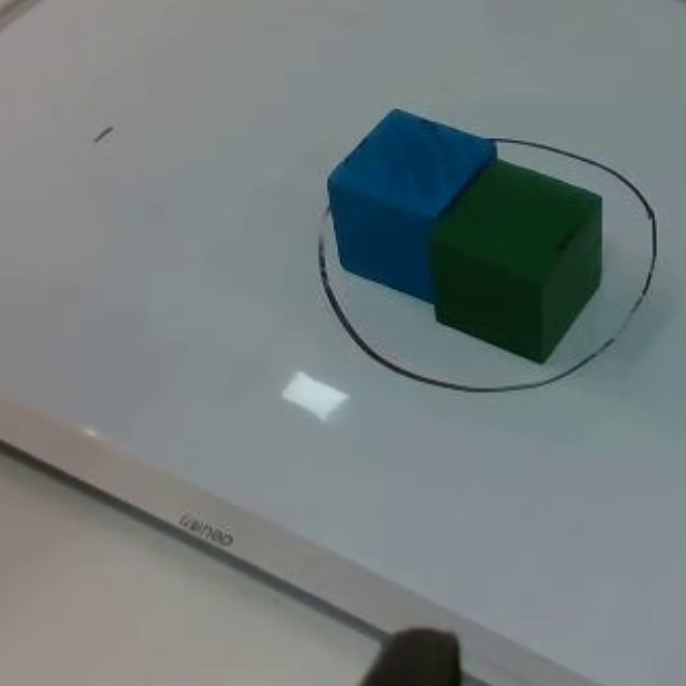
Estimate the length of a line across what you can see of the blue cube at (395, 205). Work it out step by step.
Real span ≈ 6.7 cm
Opposite edges: (364, 275), (433, 122)
Span in the image = √((433 − 364)² + (275 − 122)²) = 168 px
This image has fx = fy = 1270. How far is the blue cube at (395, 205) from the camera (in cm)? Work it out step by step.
Distance from the camera = focal length × real span / span in the image = 1270 × 6.7 / 168 = 50.6 cm
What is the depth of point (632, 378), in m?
0.492
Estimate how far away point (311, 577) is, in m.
0.437
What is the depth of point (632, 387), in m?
0.489
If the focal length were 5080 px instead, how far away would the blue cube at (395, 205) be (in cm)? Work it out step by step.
Distance from the camera = focal length × real span / span in the image = 5080 × 6.7 / 168 = 202.6 cm
